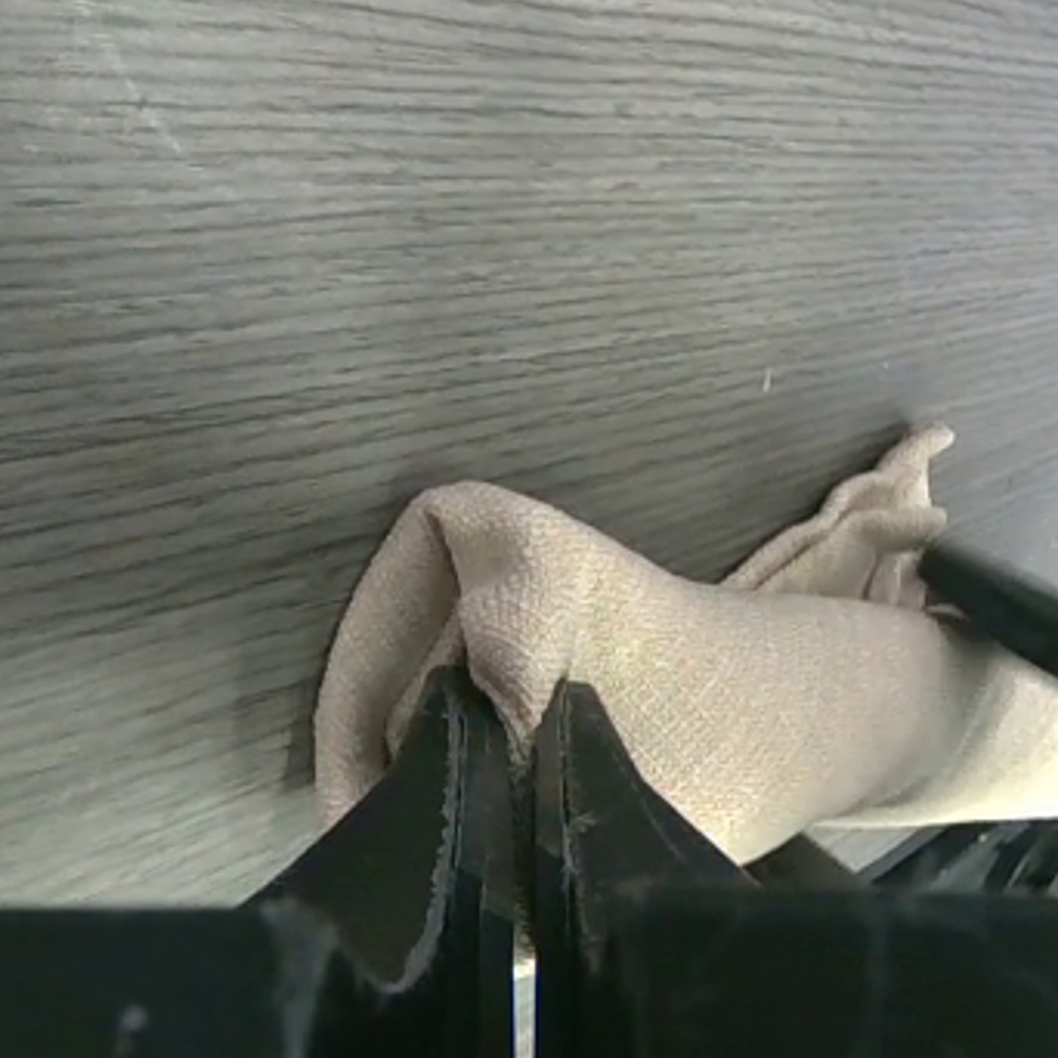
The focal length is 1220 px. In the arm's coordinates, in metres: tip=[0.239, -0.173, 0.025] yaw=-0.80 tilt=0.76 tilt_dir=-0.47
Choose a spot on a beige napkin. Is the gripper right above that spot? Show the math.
Beige napkin: pixel (784, 697)
Where the gripper would land: (435, 626)
Error right in the image ≈ 0.043 m
Error up in the image ≈ -0.023 m
Image right, in the arm's axes = (cos(yaw), sin(yaw)) = (cos(-0.80), sin(-0.80)) = (0.697, -0.717)
Image up, in the arm's axes = (-sin(yaw), cos(yaw)) = (0.717, 0.697)
Move = error right × image right + error up × image up = 0.043 × (0.697, -0.717) + (-0.023) × (0.717, 0.697) = (0.013, -0.047) m
Target = tip + move = (0.239, -0.173) + (0.013, -0.047) = (0.252, -0.220) m
Distance to move = √(0.013² + (-0.047)²) = 0.049 m
Lined up (within 0.02 m)? 0.049 ≥ 0.02, so no
